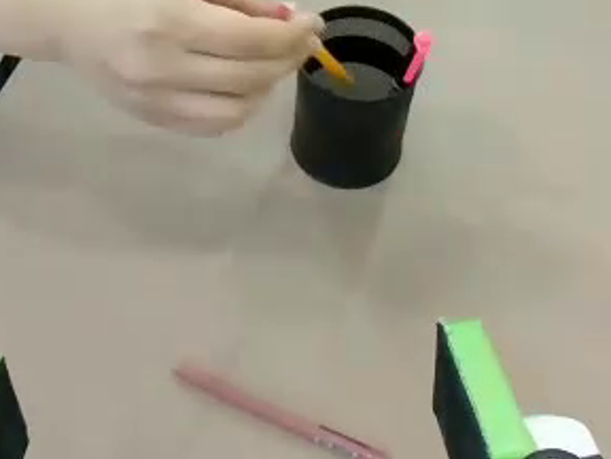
* **3D distance between the surface at 15,336 and the surface at 130,423 (inches):** 3.9
* **distance the surface at 446,307 to the black pen holder at 355,105 (inches):** 5.8
